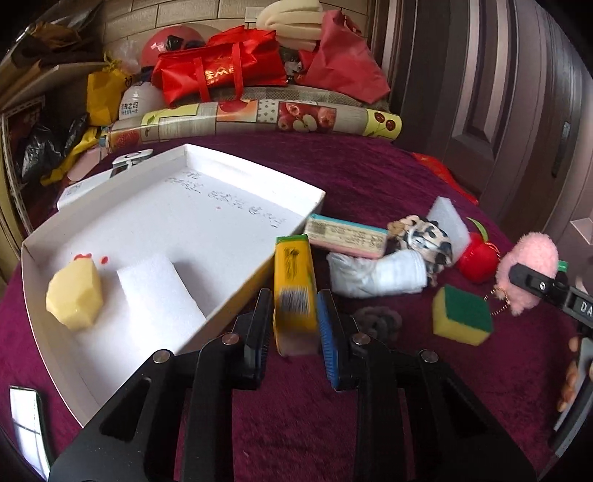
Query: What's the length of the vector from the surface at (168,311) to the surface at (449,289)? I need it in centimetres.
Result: 23.6
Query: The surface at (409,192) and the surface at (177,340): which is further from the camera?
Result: surface at (409,192)
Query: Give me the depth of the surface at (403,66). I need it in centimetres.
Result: 58.2
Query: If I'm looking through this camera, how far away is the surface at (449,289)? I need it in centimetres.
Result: 17.2
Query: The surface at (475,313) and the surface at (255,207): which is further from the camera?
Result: surface at (255,207)
